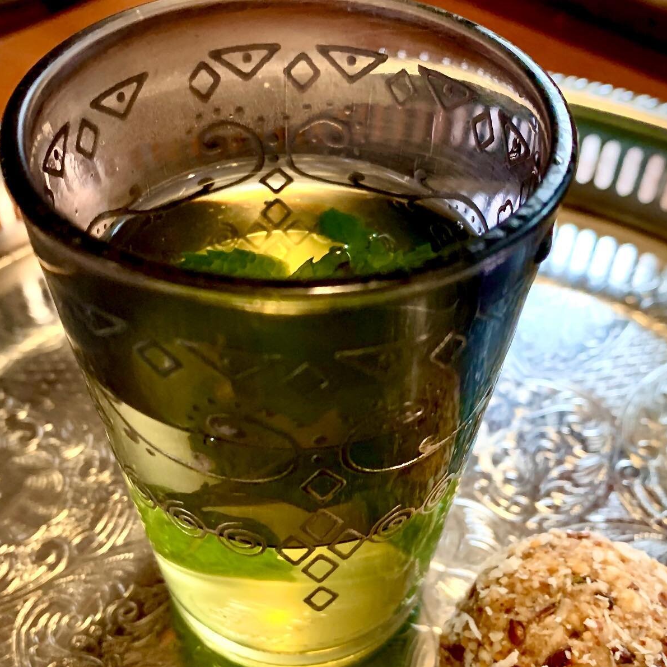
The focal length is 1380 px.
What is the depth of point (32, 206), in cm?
14.8
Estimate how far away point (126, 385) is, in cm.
16.3
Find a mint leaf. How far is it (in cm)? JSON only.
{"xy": [235, 264], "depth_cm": 16.8}
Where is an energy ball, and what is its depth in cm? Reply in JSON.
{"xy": [572, 659], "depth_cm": 17.6}
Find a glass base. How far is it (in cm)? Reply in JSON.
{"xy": [295, 659], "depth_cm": 20.3}
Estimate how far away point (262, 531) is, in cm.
17.5
